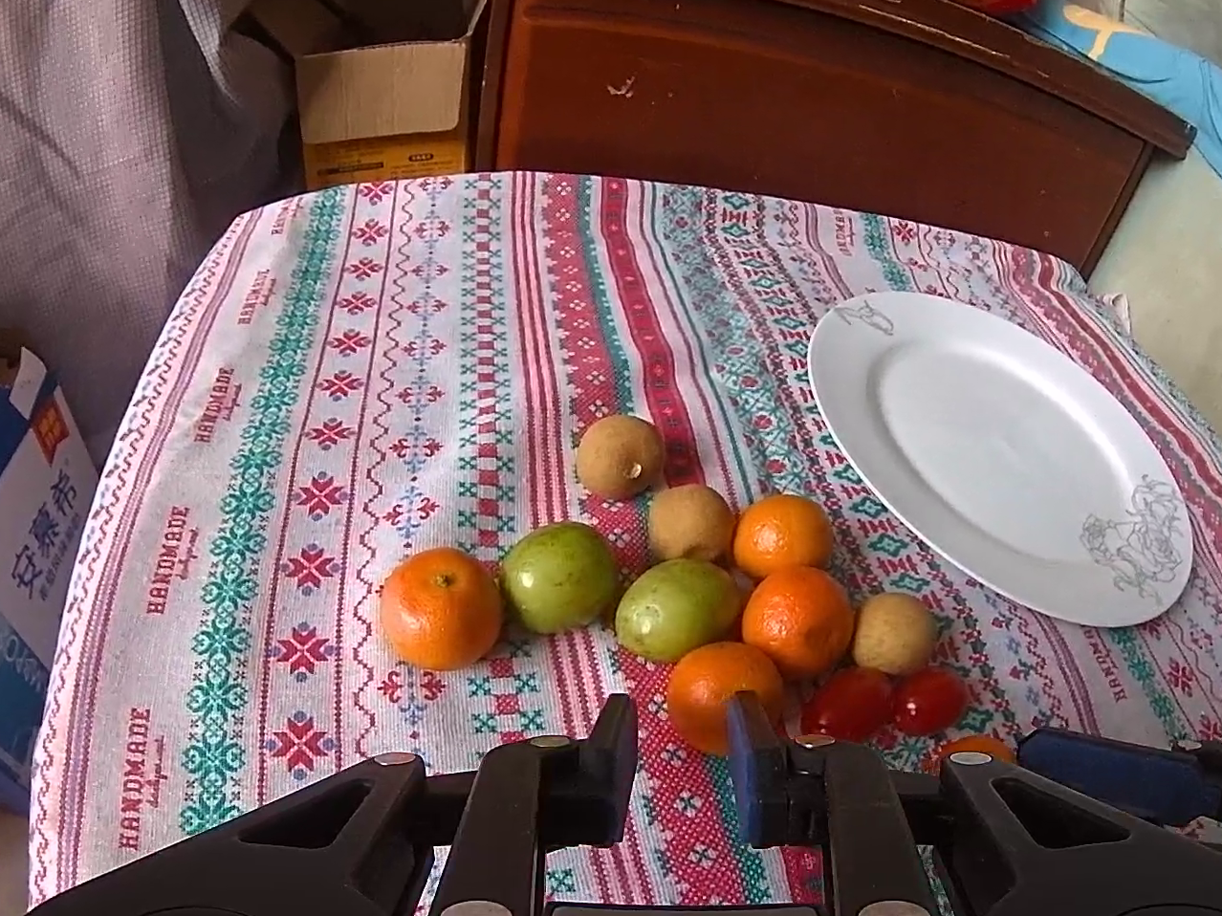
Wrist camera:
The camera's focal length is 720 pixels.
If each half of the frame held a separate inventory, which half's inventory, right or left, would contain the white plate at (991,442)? right
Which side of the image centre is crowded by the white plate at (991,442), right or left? right
